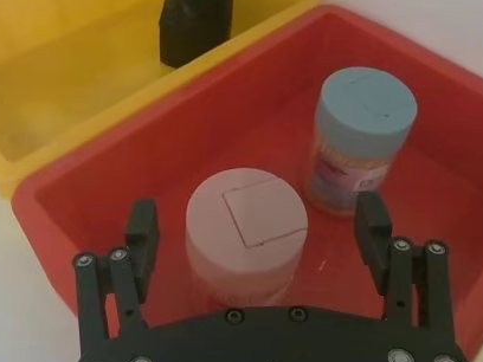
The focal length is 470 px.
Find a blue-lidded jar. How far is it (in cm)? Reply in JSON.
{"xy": [366, 116], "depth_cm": 22.6}
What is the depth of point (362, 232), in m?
0.165
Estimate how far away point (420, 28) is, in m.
0.291
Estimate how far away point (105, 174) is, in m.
0.231
